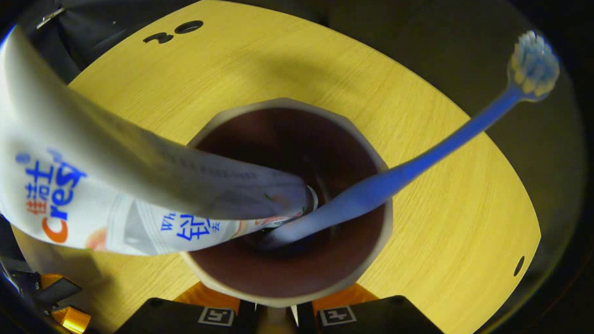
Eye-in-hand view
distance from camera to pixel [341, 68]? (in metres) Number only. 0.232
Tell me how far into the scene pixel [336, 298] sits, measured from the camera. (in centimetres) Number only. 8.0
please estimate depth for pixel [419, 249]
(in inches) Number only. 6.3
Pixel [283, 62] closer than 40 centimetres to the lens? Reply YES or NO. YES
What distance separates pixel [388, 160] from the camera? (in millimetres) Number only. 191
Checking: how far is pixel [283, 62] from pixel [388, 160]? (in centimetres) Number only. 17.8
